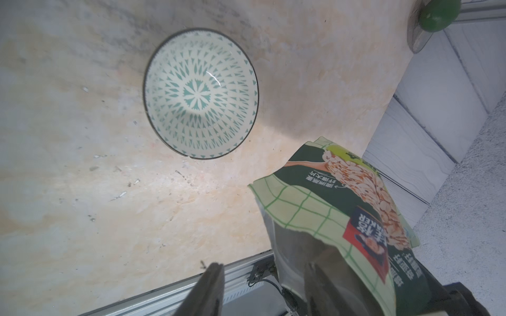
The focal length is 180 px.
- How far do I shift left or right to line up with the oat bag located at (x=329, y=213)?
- Right 5.4 centimetres
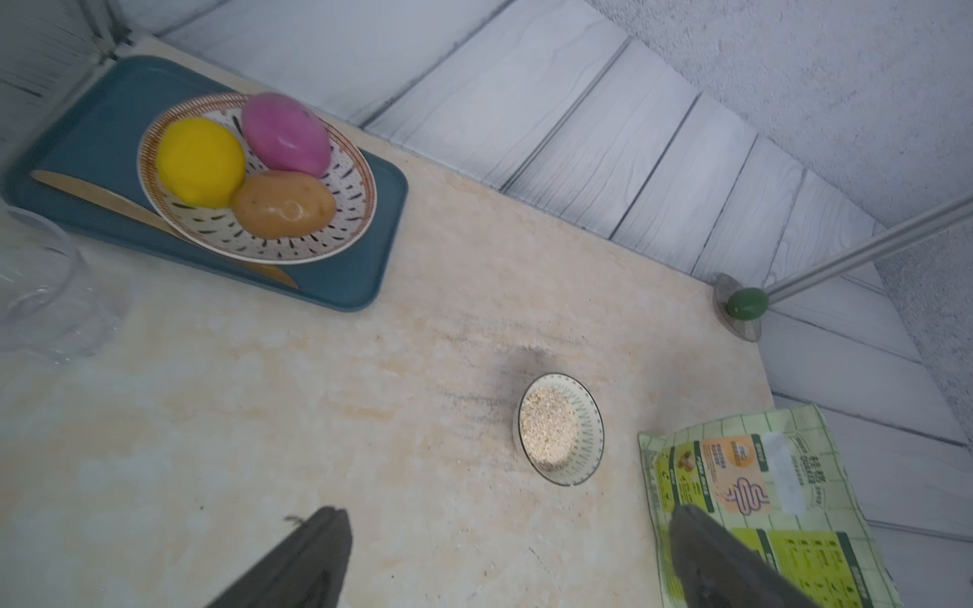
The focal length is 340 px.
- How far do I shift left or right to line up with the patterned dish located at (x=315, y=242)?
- Left 19.0 centimetres
